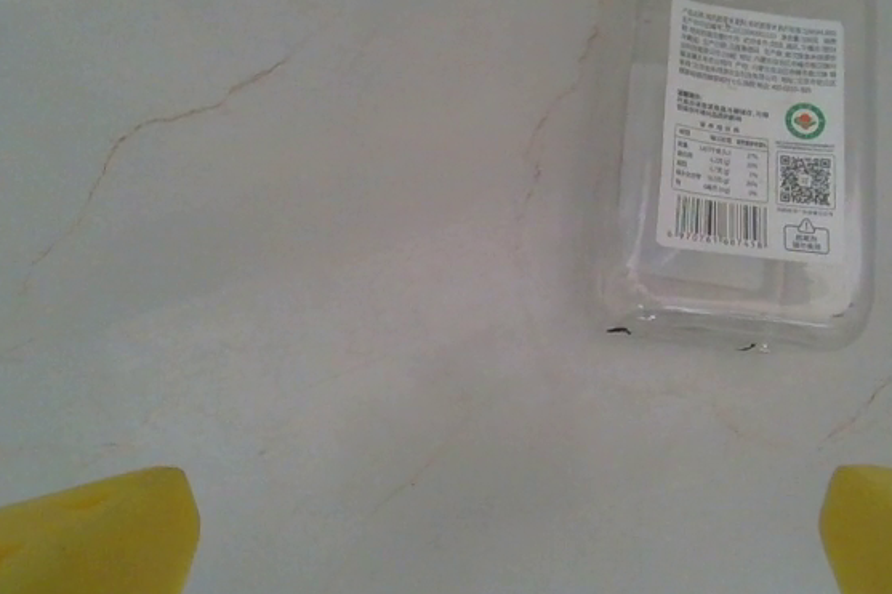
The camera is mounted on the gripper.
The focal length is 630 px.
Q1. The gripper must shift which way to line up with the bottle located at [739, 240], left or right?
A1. Aligning the TCP with the bottle located at [739, 240] requires a shift to the right.

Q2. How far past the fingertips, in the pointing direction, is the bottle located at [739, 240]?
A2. Ignoring sideways offset, the bottle located at [739, 240] is ahead of the fingertips along the approach axis by 10.8 cm.

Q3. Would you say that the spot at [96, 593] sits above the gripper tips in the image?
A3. No.

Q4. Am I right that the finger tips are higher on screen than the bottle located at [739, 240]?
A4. No.

